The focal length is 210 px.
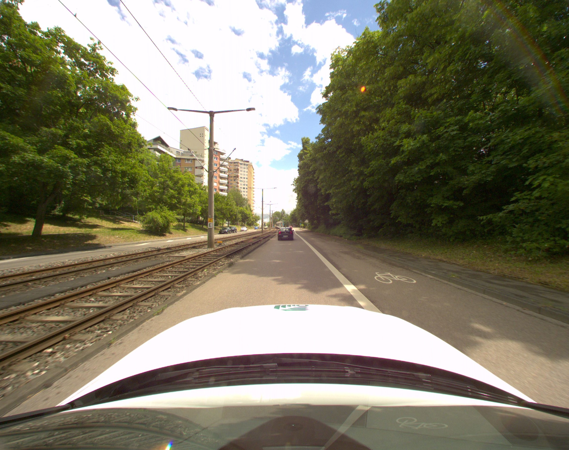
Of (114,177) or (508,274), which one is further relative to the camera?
(114,177)

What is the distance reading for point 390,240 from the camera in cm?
1483

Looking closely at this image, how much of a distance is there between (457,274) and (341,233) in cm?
1762

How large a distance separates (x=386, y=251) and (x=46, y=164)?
728 inches

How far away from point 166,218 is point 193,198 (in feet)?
29.4

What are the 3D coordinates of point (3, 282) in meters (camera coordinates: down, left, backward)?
(1.69, 8.25, -6.16)

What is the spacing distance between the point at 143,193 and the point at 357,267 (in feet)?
57.2

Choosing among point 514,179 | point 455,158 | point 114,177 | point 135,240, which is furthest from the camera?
point 135,240

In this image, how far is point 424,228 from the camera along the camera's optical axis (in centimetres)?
1145

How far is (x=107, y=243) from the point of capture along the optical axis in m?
19.2

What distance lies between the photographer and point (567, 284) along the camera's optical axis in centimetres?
452

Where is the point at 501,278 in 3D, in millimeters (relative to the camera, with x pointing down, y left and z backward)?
(1383, -5472, -5483)

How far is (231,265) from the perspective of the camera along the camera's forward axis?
27.2 ft

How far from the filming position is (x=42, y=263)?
906cm

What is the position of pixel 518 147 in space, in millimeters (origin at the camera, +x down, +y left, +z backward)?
(-2344, -7128, -6603)

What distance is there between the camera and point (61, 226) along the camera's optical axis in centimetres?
2359

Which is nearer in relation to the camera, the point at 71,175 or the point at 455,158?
the point at 455,158

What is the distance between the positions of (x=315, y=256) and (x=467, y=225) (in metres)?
6.71

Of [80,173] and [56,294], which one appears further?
[80,173]

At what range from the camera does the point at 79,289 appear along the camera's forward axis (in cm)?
543

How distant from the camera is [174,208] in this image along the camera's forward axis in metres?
31.5

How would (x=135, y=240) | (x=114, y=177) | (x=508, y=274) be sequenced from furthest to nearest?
(x=135, y=240) → (x=114, y=177) → (x=508, y=274)

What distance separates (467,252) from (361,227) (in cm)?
1214
